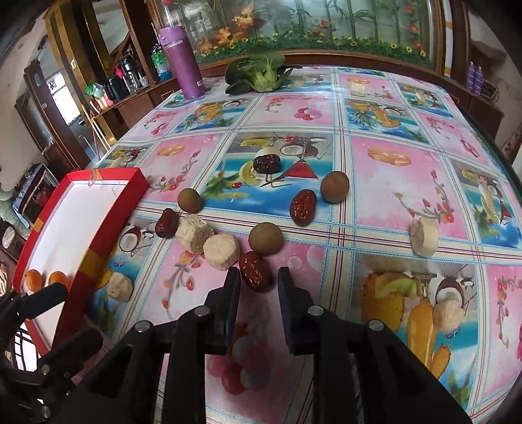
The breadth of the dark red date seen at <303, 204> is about 0.7in.
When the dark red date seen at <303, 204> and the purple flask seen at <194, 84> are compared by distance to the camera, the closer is the dark red date.
